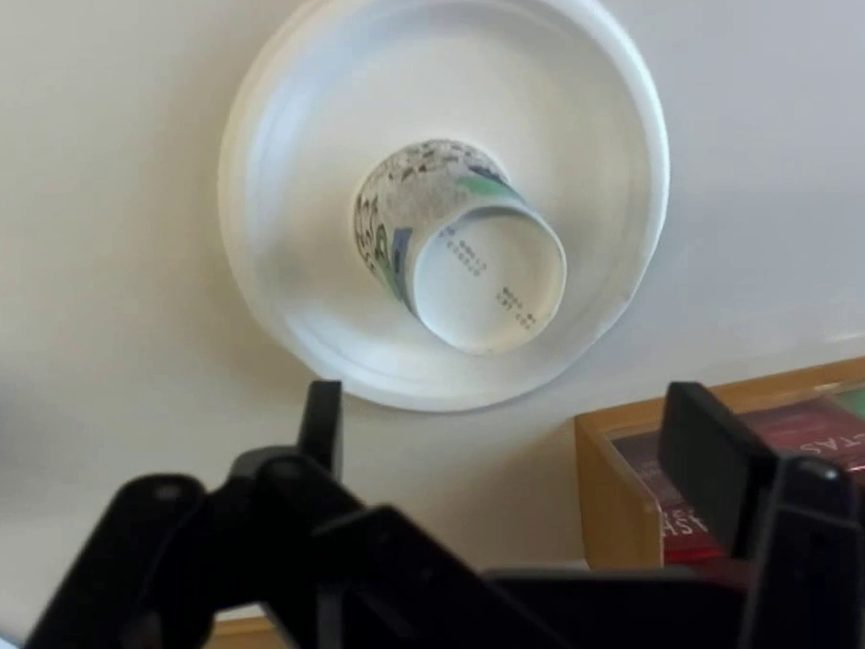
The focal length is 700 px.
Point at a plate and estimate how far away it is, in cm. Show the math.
Pixel: (291, 175)
Edges: (218, 203), (667, 203)
Size in pixels = 667 - 218 = 449 px
Actual size: about 22.5 cm
Depth = focal length * actual size / size in pixels = 700 * 22.5 / 449 = 35.1 cm
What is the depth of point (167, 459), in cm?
40.7
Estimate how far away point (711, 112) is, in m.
0.357
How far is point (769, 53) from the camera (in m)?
0.348
